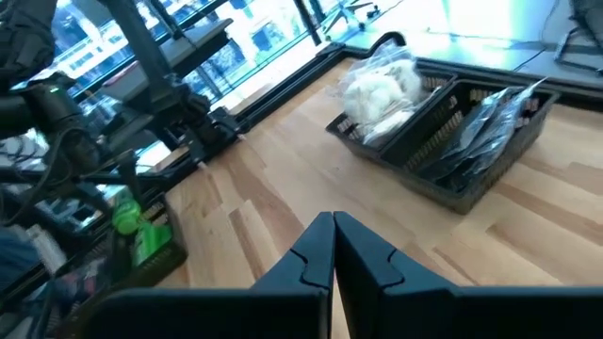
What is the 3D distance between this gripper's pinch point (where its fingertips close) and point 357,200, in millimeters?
292

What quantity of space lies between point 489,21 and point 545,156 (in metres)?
2.359

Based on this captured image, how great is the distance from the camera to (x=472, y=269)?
0.273m

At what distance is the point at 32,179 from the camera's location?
0.552m

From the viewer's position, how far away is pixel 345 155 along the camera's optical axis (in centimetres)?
47.1

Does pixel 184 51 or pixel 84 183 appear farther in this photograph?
pixel 184 51

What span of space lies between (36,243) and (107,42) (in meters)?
3.034

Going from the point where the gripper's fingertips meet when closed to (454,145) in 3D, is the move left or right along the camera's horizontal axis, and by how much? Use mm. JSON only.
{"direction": "right", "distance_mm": 137}

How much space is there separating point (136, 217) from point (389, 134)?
1.306 feet

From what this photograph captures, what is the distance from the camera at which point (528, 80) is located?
37.9 centimetres

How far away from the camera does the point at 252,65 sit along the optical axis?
338.9 centimetres

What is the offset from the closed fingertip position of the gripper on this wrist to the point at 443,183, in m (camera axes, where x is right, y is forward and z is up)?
(0.130, 0.206, 0.005)

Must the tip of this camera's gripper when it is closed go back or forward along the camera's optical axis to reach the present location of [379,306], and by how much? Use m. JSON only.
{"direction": "back", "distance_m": 0.050}

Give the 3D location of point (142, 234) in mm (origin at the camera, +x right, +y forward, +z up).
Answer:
(-264, 485, -102)

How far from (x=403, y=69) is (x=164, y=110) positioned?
0.459m

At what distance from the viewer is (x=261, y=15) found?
318.8 cm

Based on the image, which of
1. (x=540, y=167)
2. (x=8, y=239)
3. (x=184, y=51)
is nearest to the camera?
(x=540, y=167)

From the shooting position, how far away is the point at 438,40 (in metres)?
2.287

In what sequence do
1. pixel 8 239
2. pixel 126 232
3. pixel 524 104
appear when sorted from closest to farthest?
pixel 524 104 < pixel 126 232 < pixel 8 239

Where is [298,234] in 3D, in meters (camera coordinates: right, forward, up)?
(-0.013, 0.402, -0.084)

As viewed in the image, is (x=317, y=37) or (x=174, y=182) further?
(x=317, y=37)

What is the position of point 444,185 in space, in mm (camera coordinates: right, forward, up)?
(141, 314, -16)

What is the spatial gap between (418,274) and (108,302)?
2.10 inches

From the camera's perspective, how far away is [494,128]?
27.1 centimetres

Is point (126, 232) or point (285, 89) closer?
point (126, 232)

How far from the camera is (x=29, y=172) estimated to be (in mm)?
549

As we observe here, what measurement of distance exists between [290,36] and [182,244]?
10.916 feet
